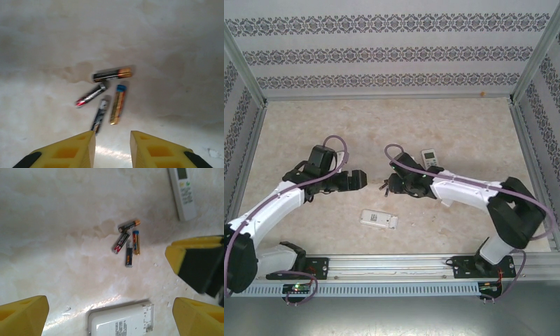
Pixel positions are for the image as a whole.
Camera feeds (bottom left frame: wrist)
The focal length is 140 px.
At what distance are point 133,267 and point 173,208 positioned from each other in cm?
17.4

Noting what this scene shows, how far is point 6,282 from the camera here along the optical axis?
0.151 meters

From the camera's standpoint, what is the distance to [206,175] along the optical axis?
0.386 metres

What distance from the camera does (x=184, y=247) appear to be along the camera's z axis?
0.565ft

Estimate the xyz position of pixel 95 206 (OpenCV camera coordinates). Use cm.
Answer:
(-2.2, -7.0, 20.8)

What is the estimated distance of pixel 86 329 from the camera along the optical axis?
0.198 metres

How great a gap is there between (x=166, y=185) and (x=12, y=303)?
0.329 meters

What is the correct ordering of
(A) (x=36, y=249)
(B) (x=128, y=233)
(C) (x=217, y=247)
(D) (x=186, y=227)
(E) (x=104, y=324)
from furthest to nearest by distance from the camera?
(D) (x=186, y=227) → (B) (x=128, y=233) → (E) (x=104, y=324) → (A) (x=36, y=249) → (C) (x=217, y=247)

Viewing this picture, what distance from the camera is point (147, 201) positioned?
10.41 inches

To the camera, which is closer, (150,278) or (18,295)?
(18,295)

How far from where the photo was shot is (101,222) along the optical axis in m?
0.213

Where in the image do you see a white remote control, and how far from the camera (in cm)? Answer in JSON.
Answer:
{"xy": [121, 322], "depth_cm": 20.9}

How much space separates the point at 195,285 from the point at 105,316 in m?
0.124

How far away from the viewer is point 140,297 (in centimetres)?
25.2

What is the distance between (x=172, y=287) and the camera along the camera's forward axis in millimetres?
301

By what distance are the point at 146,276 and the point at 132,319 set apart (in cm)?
8.2

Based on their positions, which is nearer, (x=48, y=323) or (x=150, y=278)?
(x=48, y=323)

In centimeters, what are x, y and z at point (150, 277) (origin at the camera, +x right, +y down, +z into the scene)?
(7.8, 4.7, 26.6)
